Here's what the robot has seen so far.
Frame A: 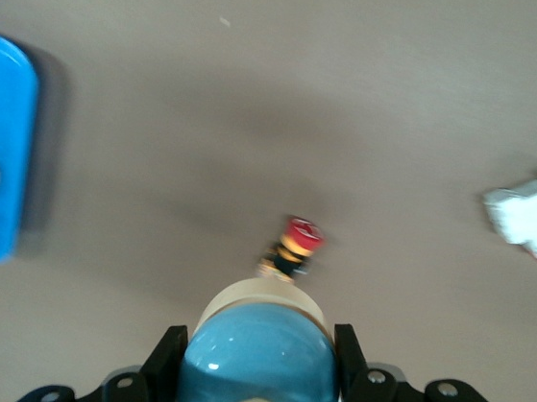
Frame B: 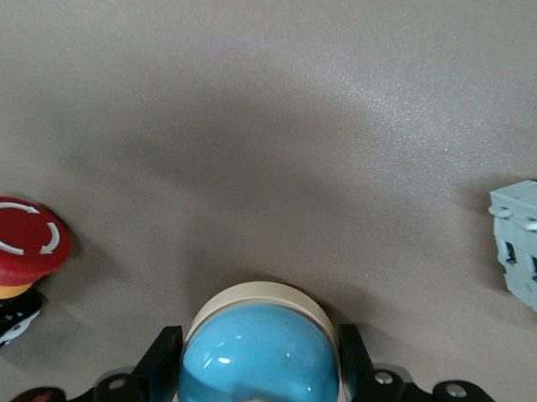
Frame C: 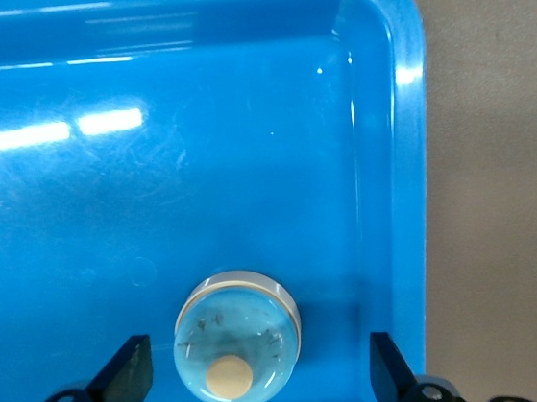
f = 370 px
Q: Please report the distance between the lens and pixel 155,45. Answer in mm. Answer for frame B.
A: 138
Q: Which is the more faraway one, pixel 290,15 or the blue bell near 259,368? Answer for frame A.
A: pixel 290,15
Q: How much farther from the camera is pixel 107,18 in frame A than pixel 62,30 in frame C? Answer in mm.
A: 224
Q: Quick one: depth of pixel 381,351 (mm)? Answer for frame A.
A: 420
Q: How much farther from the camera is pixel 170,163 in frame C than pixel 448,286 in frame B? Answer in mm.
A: 42
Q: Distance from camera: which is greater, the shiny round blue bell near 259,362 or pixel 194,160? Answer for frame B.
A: pixel 194,160
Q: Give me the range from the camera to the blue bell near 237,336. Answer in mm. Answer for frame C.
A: 163
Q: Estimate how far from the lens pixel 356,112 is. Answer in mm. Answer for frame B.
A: 135
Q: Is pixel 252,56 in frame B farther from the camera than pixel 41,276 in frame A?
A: No.
